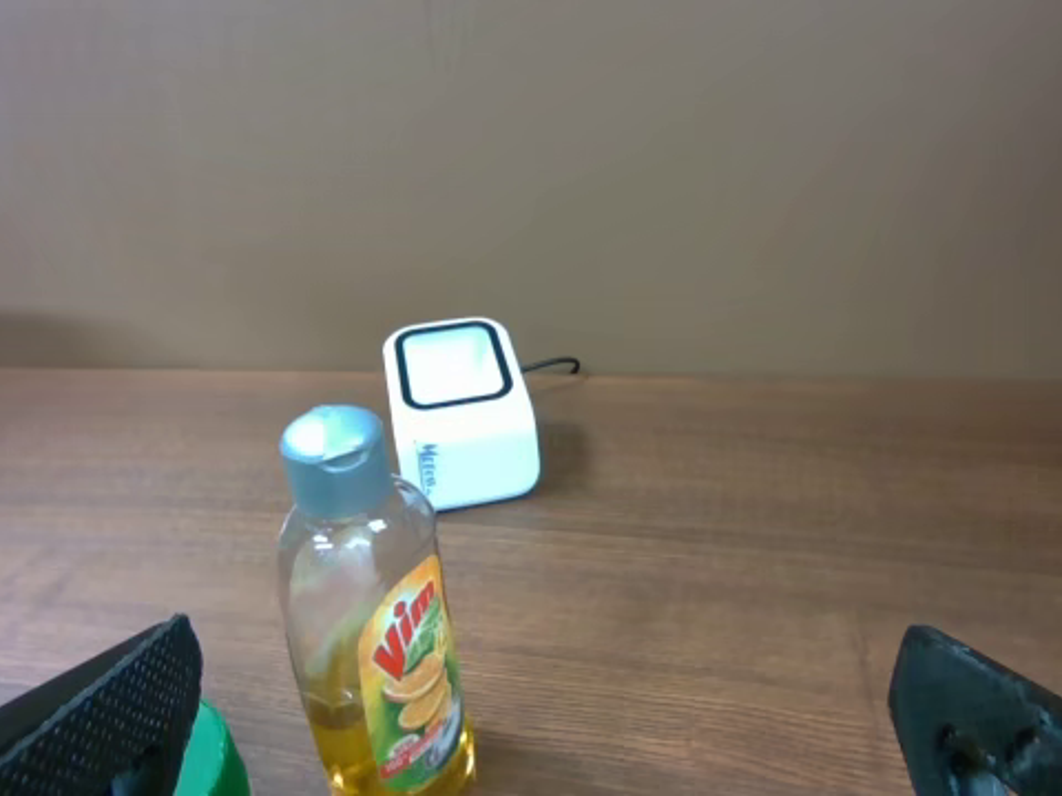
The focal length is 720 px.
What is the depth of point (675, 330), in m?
0.612
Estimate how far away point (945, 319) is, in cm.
56.4
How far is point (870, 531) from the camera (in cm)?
41.3
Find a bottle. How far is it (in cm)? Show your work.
Pixel: (359, 553)
Opposite edges: (287, 617), (444, 591)
Size in the image = sqrt((444 - 287)^2 + (617 - 591)^2) = 159 px
True size ≈ 5.2 cm
Depth = focal length * true size / size in the image = 720 * 5.2 / 159 = 23.5 cm
